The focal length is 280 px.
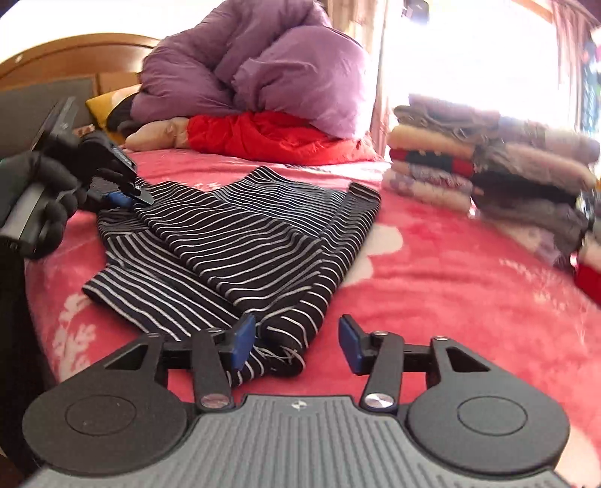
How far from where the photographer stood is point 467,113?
1.315ft

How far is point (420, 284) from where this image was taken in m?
0.258

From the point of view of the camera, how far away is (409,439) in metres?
0.044

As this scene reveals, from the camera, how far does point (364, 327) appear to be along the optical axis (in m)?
0.203

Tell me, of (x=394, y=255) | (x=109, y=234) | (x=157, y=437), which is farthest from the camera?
(x=394, y=255)

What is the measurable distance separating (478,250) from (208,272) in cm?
35.4

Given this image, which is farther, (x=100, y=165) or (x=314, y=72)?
(x=314, y=72)

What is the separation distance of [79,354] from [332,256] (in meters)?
0.223

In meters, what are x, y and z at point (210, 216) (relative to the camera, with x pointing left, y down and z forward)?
(0.099, -0.042, 0.308)

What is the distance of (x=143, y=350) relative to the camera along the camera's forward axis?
7.8 cm

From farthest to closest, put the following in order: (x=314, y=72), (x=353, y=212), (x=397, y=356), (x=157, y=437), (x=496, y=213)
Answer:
1. (x=314, y=72)
2. (x=496, y=213)
3. (x=353, y=212)
4. (x=397, y=356)
5. (x=157, y=437)

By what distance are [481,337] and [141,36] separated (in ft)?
5.562

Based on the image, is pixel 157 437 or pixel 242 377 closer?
pixel 157 437

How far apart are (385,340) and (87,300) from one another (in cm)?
21.8

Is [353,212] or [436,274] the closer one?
[436,274]

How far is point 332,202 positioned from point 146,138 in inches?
26.40

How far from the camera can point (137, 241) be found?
255 millimetres

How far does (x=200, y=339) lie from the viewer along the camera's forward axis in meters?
0.087

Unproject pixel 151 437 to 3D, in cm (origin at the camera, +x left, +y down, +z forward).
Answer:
(2.9, 3.6, 4.1)

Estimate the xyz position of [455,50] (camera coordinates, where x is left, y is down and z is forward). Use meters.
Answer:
(-1.271, -1.636, 1.534)

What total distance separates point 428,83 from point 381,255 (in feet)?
7.275

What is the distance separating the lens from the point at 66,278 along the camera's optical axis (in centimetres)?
19.2

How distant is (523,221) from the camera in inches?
15.29
